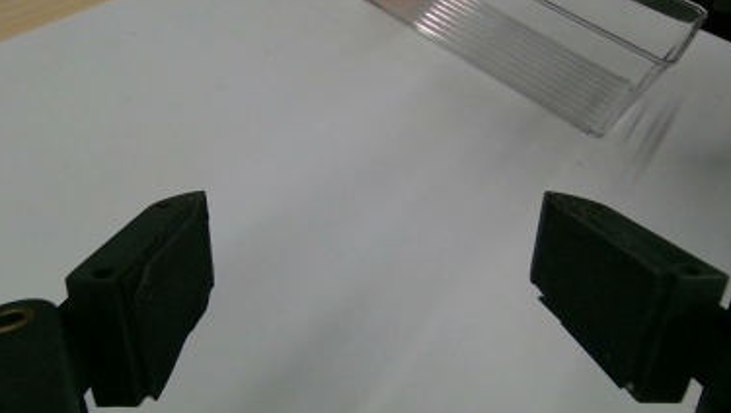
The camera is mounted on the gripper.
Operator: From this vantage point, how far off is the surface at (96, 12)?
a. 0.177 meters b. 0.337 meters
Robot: b
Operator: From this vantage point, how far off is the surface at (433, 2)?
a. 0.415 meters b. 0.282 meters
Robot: a
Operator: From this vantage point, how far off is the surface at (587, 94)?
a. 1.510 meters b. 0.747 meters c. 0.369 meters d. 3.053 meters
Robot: c
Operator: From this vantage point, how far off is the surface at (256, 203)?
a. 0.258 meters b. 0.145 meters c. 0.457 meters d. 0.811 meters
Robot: a
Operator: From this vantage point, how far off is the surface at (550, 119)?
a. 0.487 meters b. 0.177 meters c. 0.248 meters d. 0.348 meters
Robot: d
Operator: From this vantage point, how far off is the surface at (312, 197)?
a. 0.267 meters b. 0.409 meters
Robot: a
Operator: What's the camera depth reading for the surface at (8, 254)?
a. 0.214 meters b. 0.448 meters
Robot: a
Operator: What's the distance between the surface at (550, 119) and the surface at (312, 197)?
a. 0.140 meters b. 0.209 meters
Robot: b
